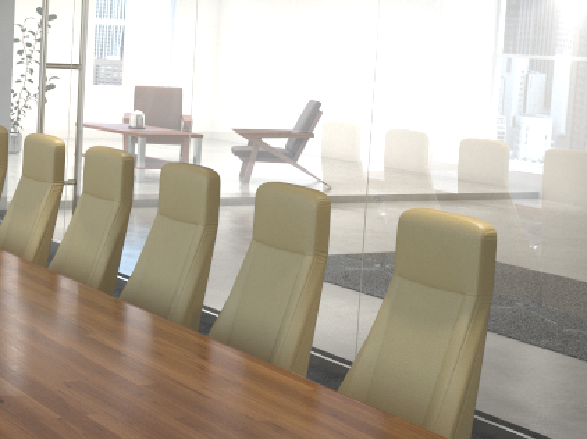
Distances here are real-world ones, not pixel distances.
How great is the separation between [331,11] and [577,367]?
267cm

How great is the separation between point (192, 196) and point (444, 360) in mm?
1689

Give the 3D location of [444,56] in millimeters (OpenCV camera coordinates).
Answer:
(811, -889, 6829)

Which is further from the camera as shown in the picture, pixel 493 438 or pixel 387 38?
pixel 387 38

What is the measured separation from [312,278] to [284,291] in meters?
0.14

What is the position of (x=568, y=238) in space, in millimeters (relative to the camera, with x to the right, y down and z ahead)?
(1311, 86, 6198)

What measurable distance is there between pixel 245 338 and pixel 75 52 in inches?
232

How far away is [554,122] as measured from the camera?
6239mm

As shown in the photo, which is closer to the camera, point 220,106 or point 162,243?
point 162,243

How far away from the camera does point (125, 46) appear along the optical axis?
31.8 feet

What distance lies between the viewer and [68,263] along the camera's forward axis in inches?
252

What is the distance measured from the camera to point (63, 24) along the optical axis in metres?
10.6

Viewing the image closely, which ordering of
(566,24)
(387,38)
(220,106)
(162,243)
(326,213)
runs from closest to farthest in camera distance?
(326,213) → (162,243) → (566,24) → (387,38) → (220,106)

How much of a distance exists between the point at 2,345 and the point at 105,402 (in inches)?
28.2

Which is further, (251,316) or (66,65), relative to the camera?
(66,65)

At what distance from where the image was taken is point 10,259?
5769 mm

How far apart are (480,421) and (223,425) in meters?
3.47

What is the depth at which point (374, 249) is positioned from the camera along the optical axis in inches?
289

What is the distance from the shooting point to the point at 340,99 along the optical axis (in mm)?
7554

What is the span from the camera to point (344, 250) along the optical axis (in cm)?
757

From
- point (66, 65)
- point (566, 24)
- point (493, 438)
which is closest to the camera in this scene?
point (566, 24)

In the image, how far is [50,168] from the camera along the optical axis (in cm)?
681

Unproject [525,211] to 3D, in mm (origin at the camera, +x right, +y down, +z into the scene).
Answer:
(1149, -43, 6410)
